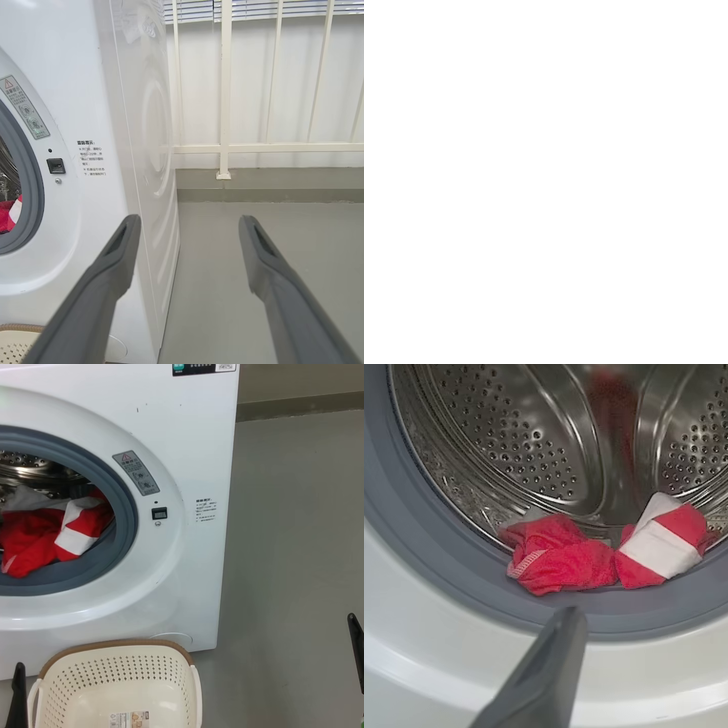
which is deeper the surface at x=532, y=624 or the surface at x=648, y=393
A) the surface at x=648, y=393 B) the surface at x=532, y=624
A
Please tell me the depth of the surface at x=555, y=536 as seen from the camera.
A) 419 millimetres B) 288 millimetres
A
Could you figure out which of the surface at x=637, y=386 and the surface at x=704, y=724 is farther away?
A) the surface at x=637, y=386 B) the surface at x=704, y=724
A
